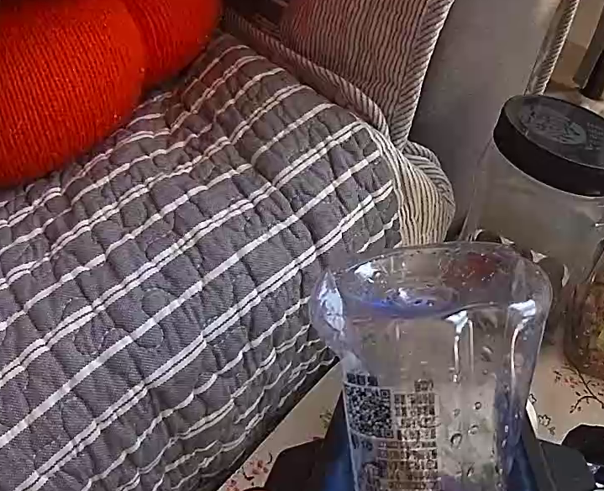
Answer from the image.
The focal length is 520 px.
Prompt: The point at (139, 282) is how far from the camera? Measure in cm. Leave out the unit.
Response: 22.3

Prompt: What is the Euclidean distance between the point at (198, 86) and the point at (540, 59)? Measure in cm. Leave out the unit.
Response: 28.2

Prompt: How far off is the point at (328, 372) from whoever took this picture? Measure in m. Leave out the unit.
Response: 0.328

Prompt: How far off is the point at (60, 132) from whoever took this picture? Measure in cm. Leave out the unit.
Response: 24.8

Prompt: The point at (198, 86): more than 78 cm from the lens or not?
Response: No

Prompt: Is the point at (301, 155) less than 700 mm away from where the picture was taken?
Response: Yes

